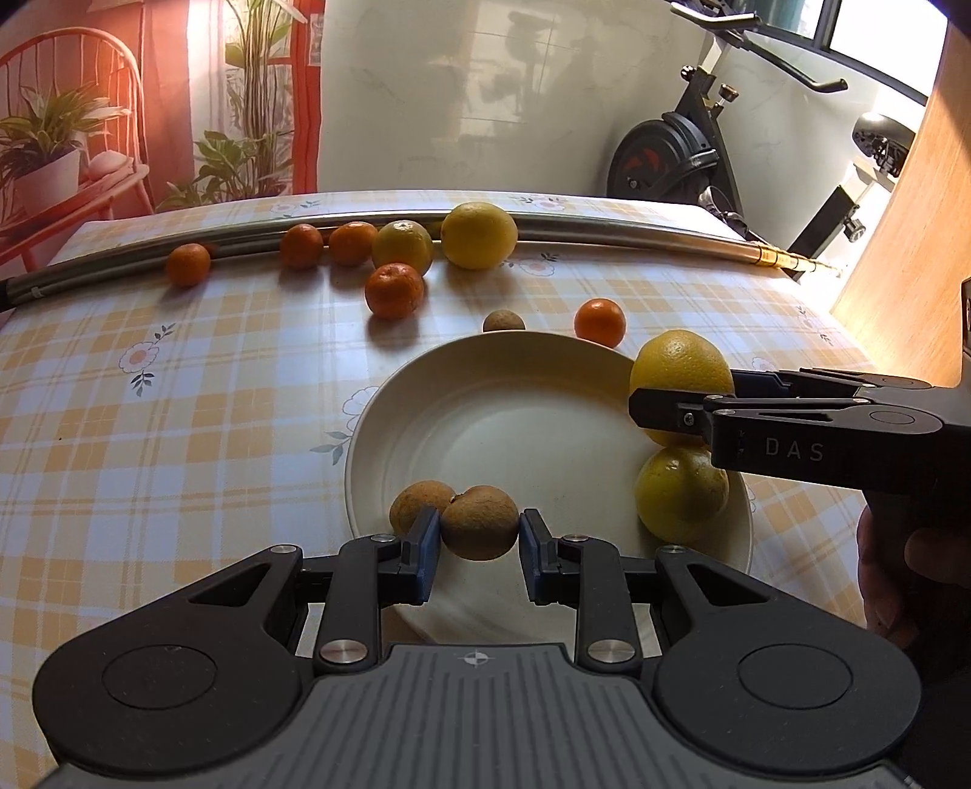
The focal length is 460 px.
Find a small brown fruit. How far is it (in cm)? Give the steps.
Location: (504, 318)
Edge pixels: (483, 321), (521, 318)
Size in the image = √((521 - 483)² + (321 - 318)²) = 38 px
Actual size ≈ 2.4 cm
Depth = focal length · actual size / size in the image = 460 · 2.4 / 38 = 29.1 cm
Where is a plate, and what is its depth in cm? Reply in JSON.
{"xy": [517, 412], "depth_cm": 25.3}
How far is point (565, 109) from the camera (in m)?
1.287
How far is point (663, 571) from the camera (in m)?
0.085
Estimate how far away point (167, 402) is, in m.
0.224
